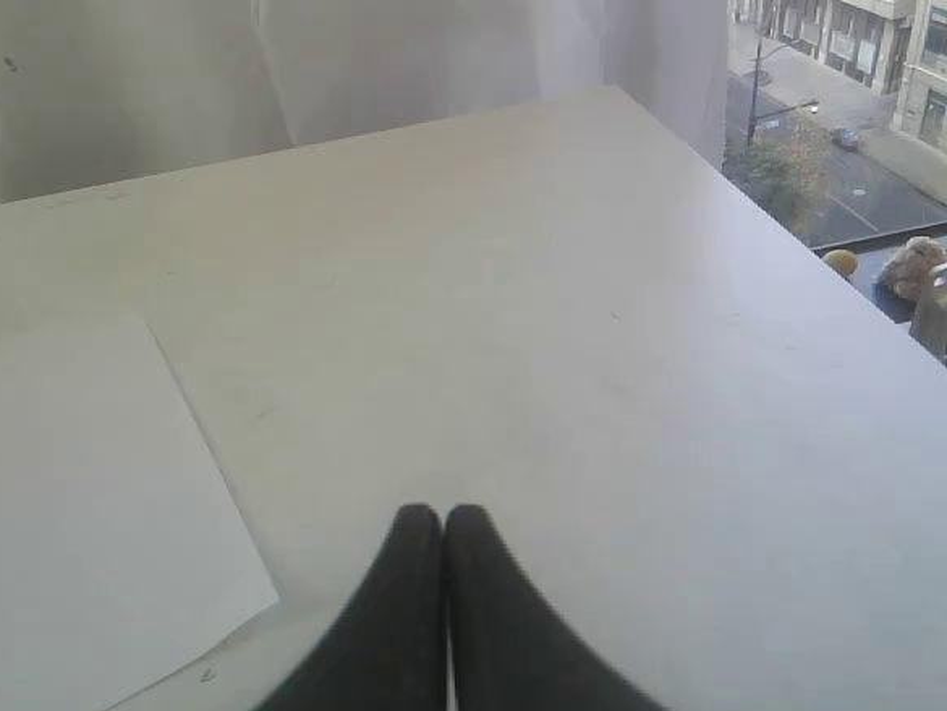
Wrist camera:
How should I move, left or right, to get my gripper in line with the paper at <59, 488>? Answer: left
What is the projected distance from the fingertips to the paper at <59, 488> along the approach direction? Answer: approx. 23.1 centimeters
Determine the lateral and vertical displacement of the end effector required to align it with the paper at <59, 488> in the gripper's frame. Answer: 17.0 centimeters left / 11.6 centimeters down
